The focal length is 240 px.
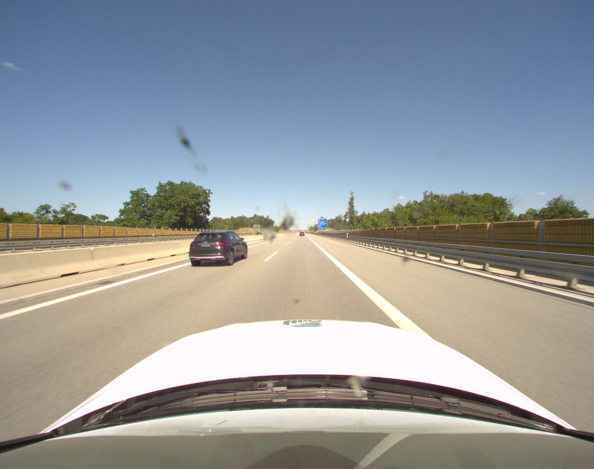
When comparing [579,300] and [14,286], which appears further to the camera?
[14,286]

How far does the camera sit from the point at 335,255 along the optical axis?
48.1 feet

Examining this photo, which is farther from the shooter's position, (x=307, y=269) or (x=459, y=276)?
(x=307, y=269)

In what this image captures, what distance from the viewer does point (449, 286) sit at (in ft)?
20.5

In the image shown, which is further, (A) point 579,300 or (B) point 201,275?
(B) point 201,275

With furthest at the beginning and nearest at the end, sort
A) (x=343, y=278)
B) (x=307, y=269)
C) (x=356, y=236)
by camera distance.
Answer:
(x=356, y=236), (x=307, y=269), (x=343, y=278)

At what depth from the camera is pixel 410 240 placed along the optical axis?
1691 centimetres

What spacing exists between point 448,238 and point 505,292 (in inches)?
295

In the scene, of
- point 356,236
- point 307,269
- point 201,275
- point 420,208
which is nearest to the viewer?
point 201,275

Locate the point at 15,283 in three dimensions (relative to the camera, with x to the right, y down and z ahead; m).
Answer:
(-7.23, 1.24, 6.25)

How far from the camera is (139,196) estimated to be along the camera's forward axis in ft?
167

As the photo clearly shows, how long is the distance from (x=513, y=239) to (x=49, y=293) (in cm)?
1437

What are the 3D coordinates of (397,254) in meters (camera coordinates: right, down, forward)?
(6.09, 1.17, 14.42)

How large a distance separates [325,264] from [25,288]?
9440mm

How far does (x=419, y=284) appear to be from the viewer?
659 cm

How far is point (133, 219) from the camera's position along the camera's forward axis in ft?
150

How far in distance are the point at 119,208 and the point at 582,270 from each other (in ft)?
202

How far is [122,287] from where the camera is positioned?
21.9ft

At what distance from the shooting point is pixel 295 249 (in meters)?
20.2

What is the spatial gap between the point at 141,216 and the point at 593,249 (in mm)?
62950

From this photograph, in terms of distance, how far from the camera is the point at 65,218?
3774cm

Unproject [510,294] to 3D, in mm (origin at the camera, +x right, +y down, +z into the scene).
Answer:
(4938, 1359, 5470)

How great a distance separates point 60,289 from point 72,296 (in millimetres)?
798
